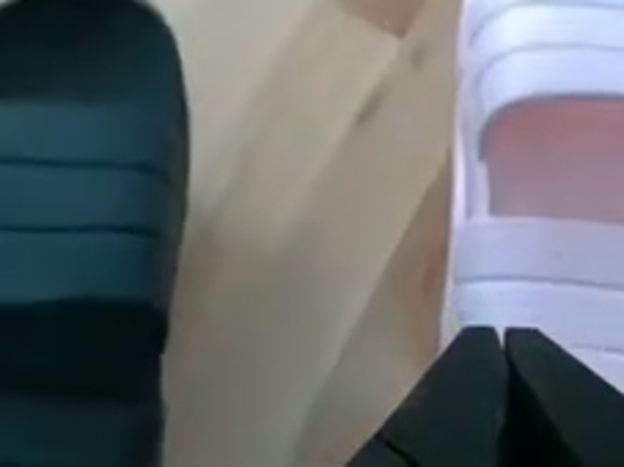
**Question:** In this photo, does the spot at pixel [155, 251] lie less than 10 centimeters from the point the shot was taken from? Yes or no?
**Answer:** no

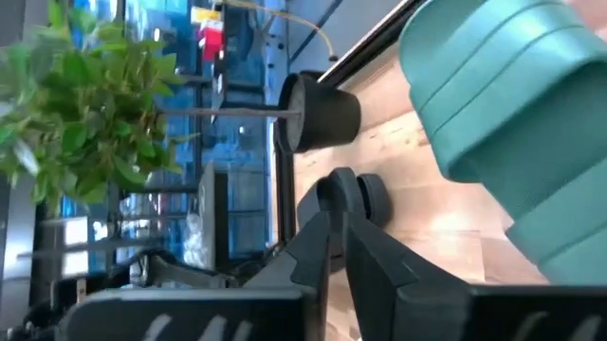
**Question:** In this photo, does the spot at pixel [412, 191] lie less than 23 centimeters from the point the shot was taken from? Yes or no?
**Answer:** no

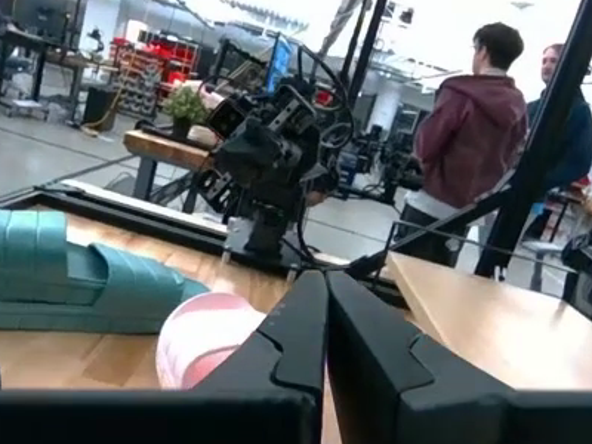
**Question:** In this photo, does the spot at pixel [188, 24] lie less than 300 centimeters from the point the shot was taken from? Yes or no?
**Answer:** no

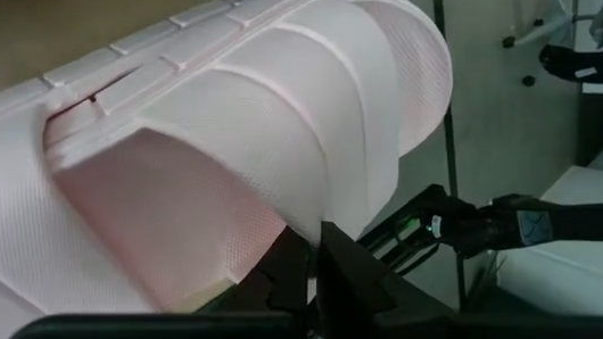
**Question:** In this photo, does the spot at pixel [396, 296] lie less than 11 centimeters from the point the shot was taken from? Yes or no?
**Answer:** yes

